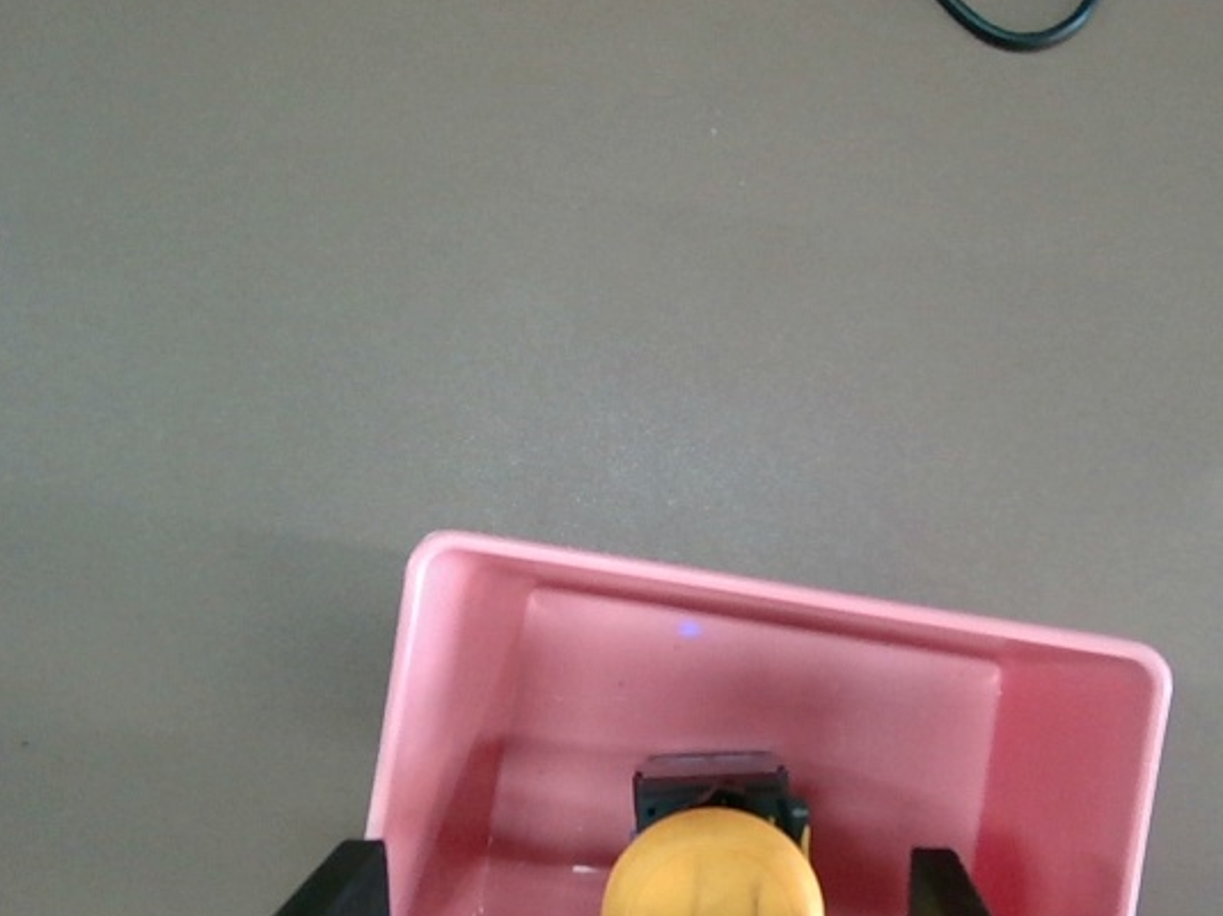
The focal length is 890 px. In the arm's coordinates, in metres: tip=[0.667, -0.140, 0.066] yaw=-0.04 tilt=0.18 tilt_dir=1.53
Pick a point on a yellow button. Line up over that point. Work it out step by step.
Yellow button: at (713, 898)
Where the gripper would land: (657, 868)
Gap right in the picture ≈ 0.010 m
Gap up in the picture ≈ -0.002 m
Picture right, in the arm's axes = (cos(yaw), sin(yaw)) = (cos(-0.04), sin(-0.04)) = (0.999, -0.040)
Picture up, in the arm's axes = (-sin(yaw), cos(yaw)) = (0.040, 0.999)
Move = gap right · picture right + gap up · picture up = 0.010 · (0.999, -0.040) + (-0.002) · (0.040, 0.999) = (0.010, -0.002) m
Goal = tip + move = (0.667, -0.140) + (0.010, -0.002) = (0.677, -0.142) m
Length of the move = √(0.010² + (-0.002)²) = 0.010 m
Lined up before moving (within 0.02 m)? 0.010 < 0.02, so yes
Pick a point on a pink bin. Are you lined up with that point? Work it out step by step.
Pink bin: at (992, 738)
Where the gripper would land: (657, 868)
Gap right in the picture ≈ 0.085 m
Gap up in the picture ≈ 0.011 m
Picture right, in the arm's axes = (cos(yaw), sin(yaw)) = (cos(-0.04), sin(-0.04)) = (0.999, -0.040)
Picture up, in the arm's axes = (-sin(yaw), cos(yaw)) = (0.040, 0.999)
Move = gap right · picture right + gap up · picture up = 0.085 · (0.999, -0.040) + 0.011 · (0.040, 0.999) = (0.085, 0.008) m
Goal = tip + move = (0.667, -0.140) + (0.085, 0.008) = (0.752, -0.132) m
Length of the move = √(0.085² + 0.008²) = 0.085 m
Lined up (within 0.02 m)? 0.085 ≥ 0.02, so no
